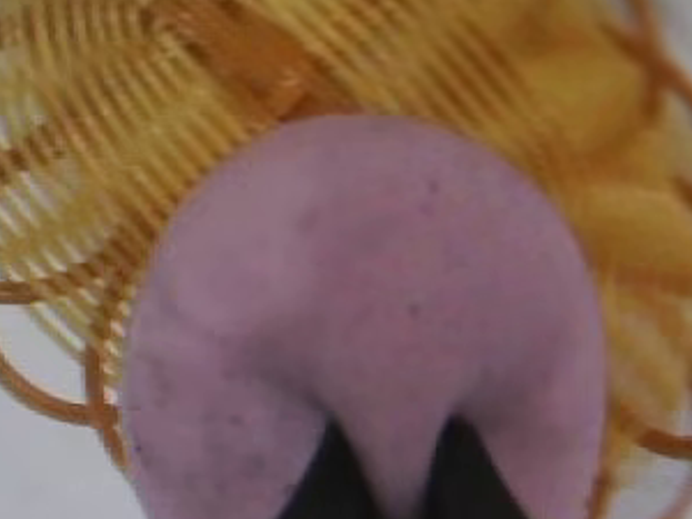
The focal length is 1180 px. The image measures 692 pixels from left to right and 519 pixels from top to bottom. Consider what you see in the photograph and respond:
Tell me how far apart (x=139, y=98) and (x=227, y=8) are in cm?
2.3

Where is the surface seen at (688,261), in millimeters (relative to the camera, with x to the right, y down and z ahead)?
(58, 0, 198)

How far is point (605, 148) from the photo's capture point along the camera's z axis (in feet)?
0.648

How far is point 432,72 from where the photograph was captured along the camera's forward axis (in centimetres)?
20.7

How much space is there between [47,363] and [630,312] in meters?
0.115

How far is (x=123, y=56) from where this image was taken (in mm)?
214

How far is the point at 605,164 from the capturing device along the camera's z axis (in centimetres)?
19.9

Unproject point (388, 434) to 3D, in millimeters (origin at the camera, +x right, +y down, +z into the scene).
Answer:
(4, 16, 112)

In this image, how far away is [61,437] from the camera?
0.244m

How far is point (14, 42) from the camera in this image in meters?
0.212

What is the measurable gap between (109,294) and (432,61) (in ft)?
0.241

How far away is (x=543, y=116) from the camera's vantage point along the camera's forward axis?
0.202 m

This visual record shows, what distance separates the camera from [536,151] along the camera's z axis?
0.205m

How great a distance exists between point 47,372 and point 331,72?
84 millimetres

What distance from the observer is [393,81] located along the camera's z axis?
0.687ft

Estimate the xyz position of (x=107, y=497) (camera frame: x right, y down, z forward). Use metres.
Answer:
(-0.048, 0.048, 0.246)

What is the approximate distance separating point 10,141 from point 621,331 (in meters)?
0.114
